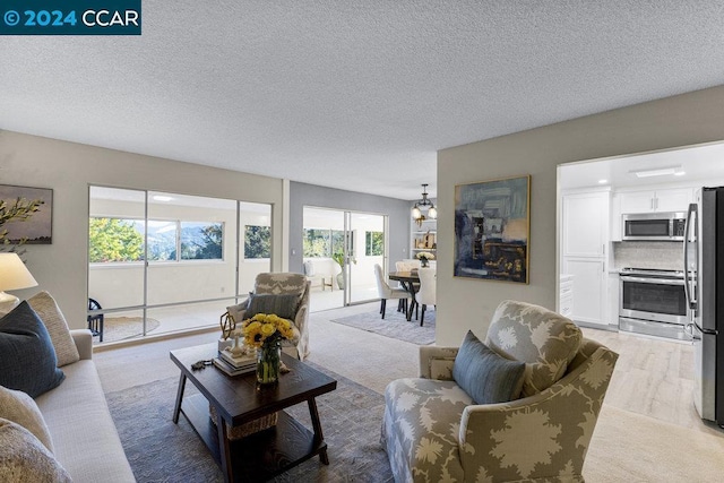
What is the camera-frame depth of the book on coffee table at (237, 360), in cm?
215.8
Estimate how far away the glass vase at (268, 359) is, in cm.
195.0
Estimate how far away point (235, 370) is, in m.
2.12
